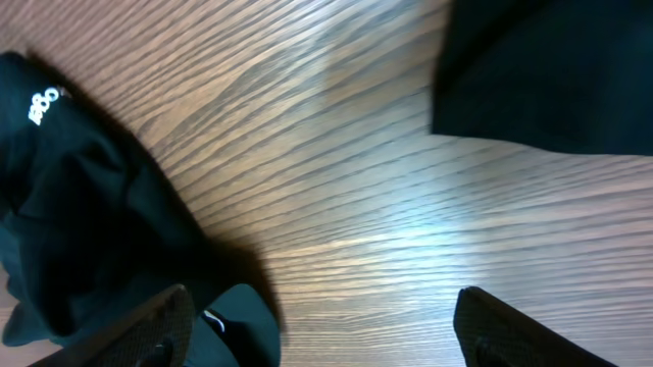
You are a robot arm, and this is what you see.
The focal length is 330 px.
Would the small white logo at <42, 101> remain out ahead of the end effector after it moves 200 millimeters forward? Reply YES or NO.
NO
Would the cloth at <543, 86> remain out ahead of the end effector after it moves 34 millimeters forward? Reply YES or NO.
YES
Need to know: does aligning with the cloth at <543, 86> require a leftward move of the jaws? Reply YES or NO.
NO
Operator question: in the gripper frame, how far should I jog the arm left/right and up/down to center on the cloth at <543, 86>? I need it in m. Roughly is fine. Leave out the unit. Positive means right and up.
0.09, 0.05
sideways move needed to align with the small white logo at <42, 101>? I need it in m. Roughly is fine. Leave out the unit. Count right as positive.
-0.17
